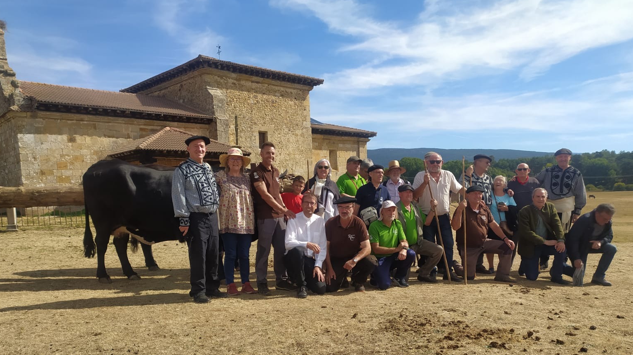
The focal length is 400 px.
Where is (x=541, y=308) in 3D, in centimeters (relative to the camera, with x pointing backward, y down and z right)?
(-419, 137, 235)

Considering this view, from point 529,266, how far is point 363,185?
263 centimetres

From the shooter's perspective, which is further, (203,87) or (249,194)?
(203,87)

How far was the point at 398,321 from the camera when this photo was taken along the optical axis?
3.72 metres

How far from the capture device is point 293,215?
5.07 meters

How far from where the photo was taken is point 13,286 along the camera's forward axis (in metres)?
5.56

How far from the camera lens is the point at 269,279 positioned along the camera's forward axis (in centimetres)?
607

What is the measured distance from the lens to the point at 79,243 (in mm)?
9612

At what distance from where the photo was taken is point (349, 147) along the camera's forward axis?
27733 millimetres

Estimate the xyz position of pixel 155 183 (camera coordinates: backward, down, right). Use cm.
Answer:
(-574, 9, -230)

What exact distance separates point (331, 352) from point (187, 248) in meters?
6.95

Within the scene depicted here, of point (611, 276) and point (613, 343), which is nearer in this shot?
point (613, 343)

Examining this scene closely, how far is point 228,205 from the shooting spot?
4790 millimetres

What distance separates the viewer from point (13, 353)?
10.4 ft

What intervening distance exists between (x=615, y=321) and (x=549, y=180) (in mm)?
3288

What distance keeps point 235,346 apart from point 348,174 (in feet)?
11.3

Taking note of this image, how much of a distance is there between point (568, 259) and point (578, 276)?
8.68 ft

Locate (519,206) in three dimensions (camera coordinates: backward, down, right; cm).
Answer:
(-656, 47, 332)

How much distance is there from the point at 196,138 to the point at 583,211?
23.3m

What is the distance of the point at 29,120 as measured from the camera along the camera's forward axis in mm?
15140

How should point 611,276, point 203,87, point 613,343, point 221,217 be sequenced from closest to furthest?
point 613,343 → point 221,217 → point 611,276 → point 203,87

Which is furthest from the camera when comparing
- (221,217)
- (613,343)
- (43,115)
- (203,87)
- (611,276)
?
(203,87)

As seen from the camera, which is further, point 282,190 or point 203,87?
point 203,87
